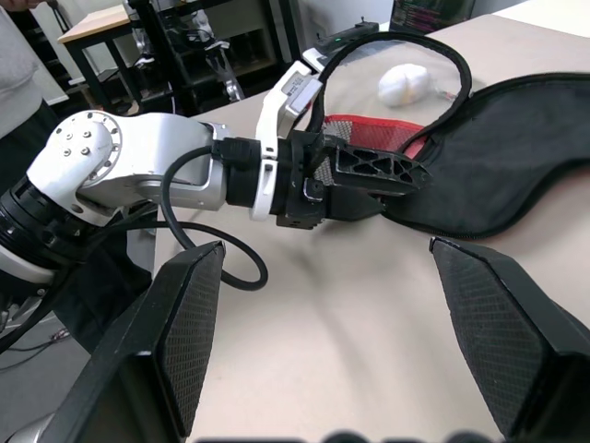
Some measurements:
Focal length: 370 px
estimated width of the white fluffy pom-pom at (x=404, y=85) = 58 millimeters
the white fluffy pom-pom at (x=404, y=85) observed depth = 418 millimeters
